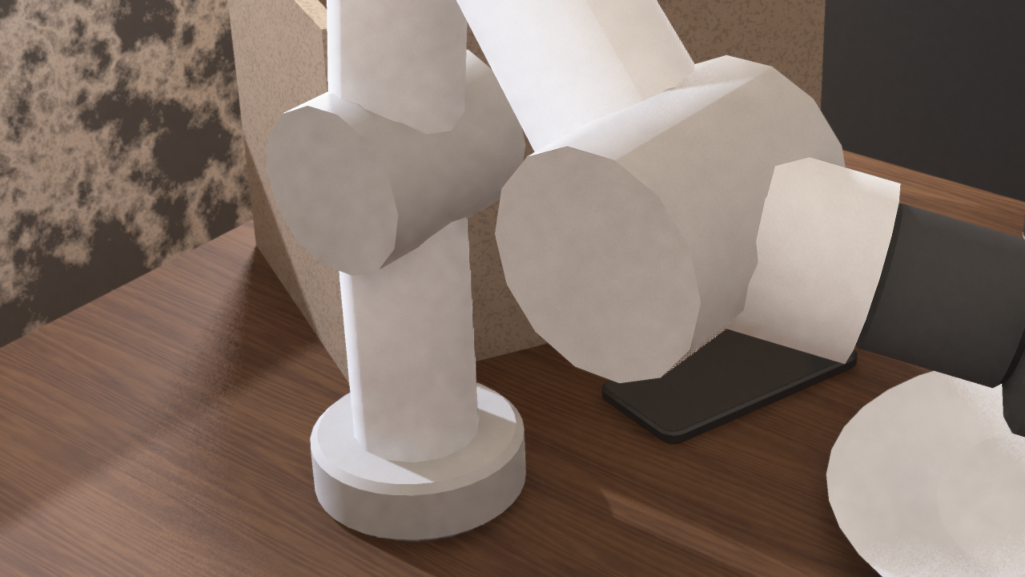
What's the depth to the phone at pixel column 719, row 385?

about 108.3 cm

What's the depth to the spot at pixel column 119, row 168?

about 141.2 cm

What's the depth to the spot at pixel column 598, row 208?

about 62.9 cm

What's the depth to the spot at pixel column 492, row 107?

about 92.4 cm

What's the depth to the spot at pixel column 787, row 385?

about 108.1 cm

